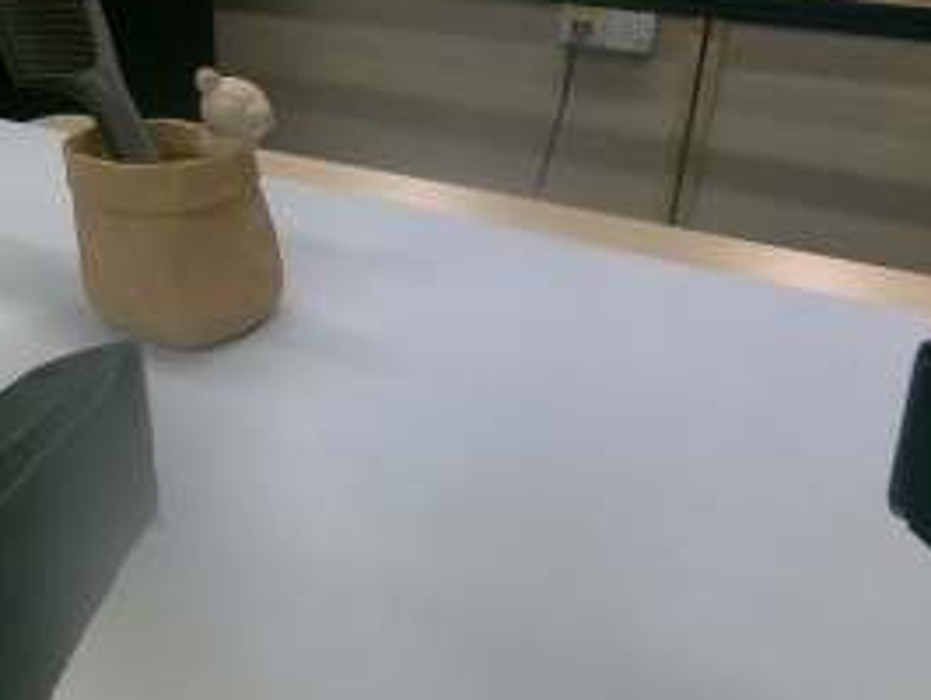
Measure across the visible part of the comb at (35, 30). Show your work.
Physical size ≈ 4.3 cm
Opposite edges: (2, 46), (97, 1)
Size in the image = √((97 − 2)² + (46 − 1)²) = 105 px
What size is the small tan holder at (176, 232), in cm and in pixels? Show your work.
Physical size ≈ 7.8 cm
Opposite edges: (78, 247), (271, 218)
Size in the image = √((271 − 78)² + (247 − 218)²) = 195 px
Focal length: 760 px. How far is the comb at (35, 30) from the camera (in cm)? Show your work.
Distance = focal length × physical size / size in the image = 760 × 4.3 / 105 = 31.1 cm
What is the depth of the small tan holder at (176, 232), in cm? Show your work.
Distance = focal length × physical size / size in the image = 760 × 7.8 / 195 = 30.4 cm
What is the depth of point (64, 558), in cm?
6.7
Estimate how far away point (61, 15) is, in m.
0.304
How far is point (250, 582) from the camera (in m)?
0.213
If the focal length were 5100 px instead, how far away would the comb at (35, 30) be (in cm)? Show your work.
Distance = focal length × physical size / size in the image = 5100 × 4.3 / 105 = 208.9 cm
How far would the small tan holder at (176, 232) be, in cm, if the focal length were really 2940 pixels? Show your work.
Distance = focal length × physical size / size in the image = 2940 × 7.8 / 195 = 117.6 cm
